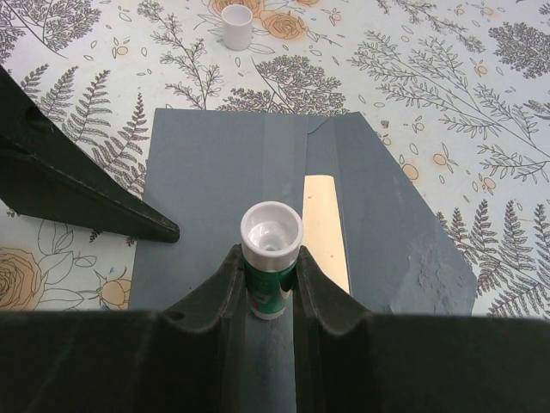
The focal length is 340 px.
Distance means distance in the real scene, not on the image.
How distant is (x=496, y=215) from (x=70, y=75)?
277 millimetres

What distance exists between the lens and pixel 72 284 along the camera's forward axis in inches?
6.35

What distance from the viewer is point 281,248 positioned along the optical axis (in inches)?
4.20

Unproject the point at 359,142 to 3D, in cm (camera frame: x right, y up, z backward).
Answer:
(5.1, 4.1, -20.6)

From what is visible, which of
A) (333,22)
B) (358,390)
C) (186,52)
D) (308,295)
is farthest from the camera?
(333,22)

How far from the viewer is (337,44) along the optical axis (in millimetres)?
246

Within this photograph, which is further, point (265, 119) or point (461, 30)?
point (461, 30)

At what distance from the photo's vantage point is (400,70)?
0.242 metres

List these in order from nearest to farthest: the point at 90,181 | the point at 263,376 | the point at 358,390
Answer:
the point at 358,390 < the point at 90,181 < the point at 263,376

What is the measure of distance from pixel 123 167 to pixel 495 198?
22.3cm

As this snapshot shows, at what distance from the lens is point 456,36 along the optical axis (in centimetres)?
26.4

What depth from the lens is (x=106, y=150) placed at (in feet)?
0.630

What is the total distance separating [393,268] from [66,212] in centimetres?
15.5

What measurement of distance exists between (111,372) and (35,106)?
0.383 ft

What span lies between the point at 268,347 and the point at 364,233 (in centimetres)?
7.7

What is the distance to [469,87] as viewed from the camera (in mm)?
243

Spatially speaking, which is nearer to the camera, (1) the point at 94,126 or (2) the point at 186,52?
(1) the point at 94,126

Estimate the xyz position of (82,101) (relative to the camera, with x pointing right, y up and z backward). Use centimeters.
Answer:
(-11.7, 6.6, -20.3)

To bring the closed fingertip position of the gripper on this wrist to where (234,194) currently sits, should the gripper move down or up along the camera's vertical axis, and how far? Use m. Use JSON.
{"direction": "up", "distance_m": 0.028}

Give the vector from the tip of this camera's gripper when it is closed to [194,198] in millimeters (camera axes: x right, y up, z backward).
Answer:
(-43, 26, -36)

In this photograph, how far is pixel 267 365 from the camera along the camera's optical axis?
6.12 inches

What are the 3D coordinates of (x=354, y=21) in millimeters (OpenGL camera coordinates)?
(61, 145, -258)

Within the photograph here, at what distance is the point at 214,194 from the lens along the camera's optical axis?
187mm

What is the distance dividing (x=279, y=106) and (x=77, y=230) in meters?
0.137

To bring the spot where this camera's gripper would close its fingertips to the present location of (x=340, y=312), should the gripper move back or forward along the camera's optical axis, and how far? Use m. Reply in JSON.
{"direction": "back", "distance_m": 0.070}

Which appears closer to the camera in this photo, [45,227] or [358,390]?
[358,390]

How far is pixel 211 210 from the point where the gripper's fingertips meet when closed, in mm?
51
